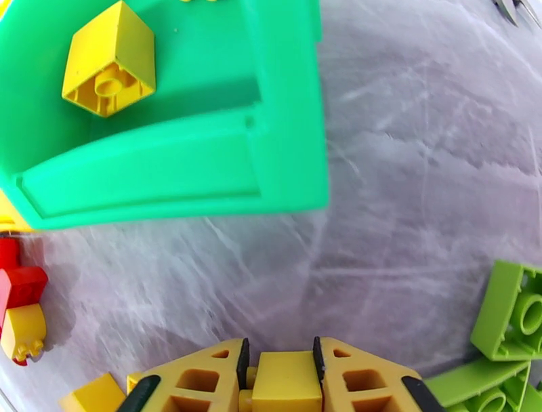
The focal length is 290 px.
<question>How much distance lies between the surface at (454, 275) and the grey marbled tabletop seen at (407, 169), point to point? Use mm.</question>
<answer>About 42 millimeters</answer>
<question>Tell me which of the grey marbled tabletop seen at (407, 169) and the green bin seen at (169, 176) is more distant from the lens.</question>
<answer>The grey marbled tabletop</answer>
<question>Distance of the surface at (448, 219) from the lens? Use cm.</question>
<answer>About 8.6 centimeters</answer>
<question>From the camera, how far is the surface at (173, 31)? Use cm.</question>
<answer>About 11.0 centimeters</answer>
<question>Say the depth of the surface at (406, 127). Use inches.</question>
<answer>About 3.6 inches</answer>
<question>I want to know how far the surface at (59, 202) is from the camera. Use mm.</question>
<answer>About 75 millimeters</answer>
